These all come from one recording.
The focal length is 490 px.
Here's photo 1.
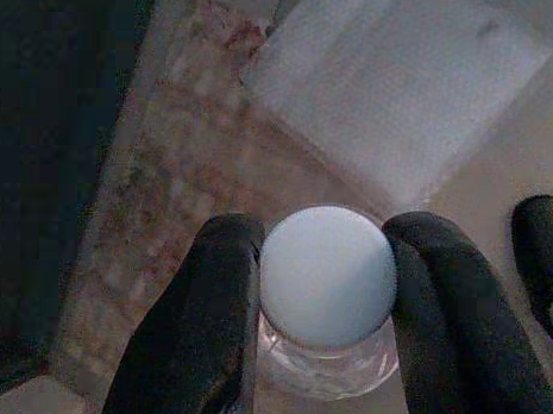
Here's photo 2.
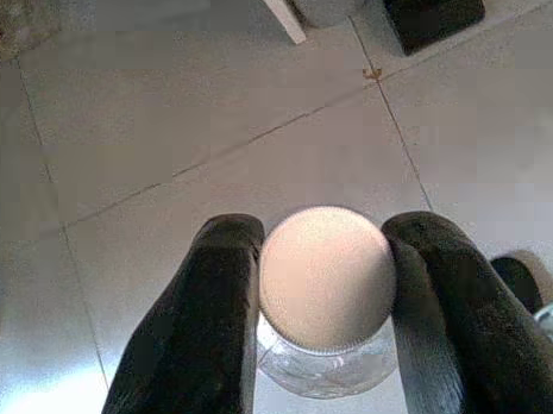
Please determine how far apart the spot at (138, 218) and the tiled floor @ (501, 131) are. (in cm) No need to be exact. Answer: 55 centimetres.
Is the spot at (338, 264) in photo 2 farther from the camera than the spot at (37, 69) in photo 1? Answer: No.
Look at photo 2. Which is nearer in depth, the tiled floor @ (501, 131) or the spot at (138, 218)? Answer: The tiled floor @ (501, 131).
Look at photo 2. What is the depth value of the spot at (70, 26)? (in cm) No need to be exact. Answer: 86 centimetres.
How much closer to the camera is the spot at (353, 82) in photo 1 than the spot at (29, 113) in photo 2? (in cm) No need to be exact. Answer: 25 centimetres.
